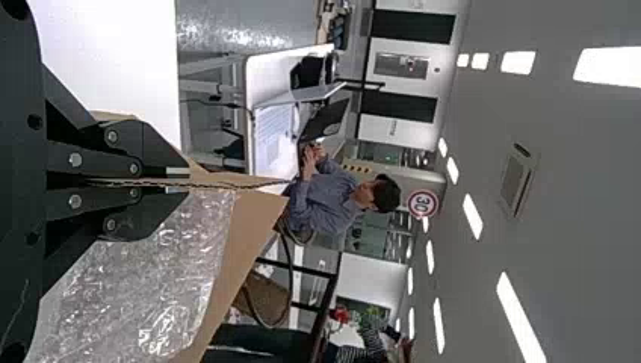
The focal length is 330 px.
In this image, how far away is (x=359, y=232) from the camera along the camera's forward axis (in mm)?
10411

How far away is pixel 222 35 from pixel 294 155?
3.728ft

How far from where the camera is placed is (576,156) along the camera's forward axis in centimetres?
284.2

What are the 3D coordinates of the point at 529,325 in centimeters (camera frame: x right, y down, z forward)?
(199.9, 140.2, 310.6)

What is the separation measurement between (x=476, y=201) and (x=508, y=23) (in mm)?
2875

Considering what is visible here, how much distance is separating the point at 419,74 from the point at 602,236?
7556 millimetres

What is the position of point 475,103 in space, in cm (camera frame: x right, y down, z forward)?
(299.4, -148.2, 632.4)

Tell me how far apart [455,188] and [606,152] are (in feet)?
14.560

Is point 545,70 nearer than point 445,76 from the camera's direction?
Yes

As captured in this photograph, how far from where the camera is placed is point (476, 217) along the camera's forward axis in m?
5.177

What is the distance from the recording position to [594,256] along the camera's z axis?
2.416 m

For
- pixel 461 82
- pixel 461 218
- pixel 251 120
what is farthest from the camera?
pixel 461 82

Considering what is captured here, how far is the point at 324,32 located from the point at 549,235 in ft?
11.430

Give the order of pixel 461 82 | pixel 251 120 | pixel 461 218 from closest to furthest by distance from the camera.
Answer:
pixel 251 120
pixel 461 218
pixel 461 82

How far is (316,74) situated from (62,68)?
3.813ft

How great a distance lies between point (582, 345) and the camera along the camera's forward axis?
2396mm

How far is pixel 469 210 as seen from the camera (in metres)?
5.586

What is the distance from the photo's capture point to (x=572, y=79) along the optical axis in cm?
311.0

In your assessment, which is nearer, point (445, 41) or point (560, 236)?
point (560, 236)

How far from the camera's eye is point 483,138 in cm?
556.2

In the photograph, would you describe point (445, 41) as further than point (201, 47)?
Yes

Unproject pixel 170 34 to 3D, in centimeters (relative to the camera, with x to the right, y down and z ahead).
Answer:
(-21.8, -21.1, 46.9)

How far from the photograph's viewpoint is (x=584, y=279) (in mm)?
2486
